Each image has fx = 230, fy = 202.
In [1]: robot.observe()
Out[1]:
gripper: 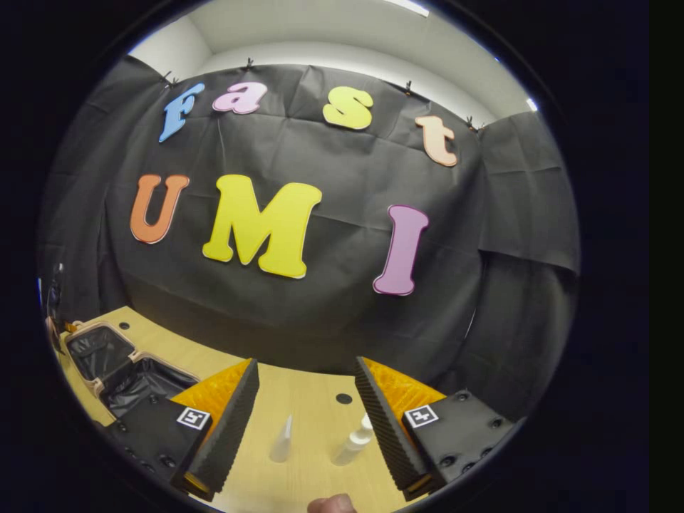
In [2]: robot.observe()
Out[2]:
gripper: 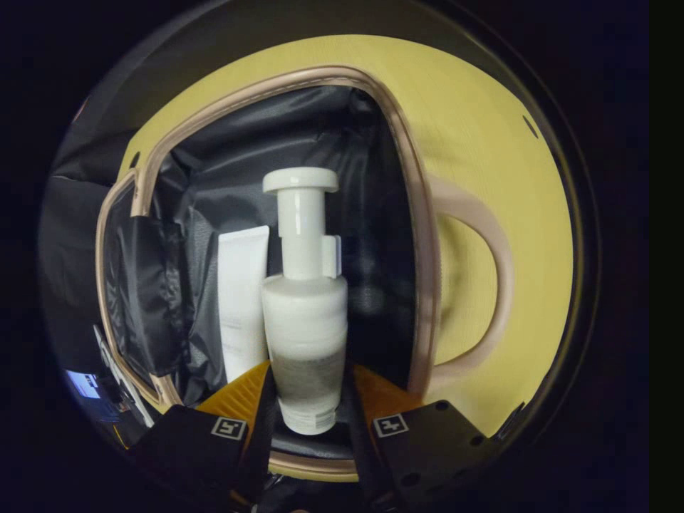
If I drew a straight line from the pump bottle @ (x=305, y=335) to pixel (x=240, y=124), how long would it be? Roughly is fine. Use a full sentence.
The actual distance between the pump bottle @ (x=305, y=335) and pixel (x=240, y=124) is close to 8 in.

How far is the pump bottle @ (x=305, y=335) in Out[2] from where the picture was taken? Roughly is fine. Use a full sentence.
In camera coordinates, the pump bottle @ (x=305, y=335) in Out[2] has a depth of 4 in.

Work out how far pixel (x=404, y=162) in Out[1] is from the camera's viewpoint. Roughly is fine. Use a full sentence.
Pixel (x=404, y=162) in Out[1] appears at a camera distance of 29 in.

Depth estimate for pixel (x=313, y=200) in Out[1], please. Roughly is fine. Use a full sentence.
The camera sees pixel (x=313, y=200) in Out[1] at a depth of 28 in.

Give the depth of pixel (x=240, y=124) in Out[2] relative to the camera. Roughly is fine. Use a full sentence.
Pixel (x=240, y=124) in Out[2] sits 7 in from the camera.

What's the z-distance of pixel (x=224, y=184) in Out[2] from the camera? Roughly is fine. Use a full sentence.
Along the camera's viewing axis, pixel (x=224, y=184) in Out[2] is 8 in out.

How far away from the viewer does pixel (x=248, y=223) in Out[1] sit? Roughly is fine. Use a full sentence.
The camera depth at pixel (x=248, y=223) in Out[1] is 27 in.

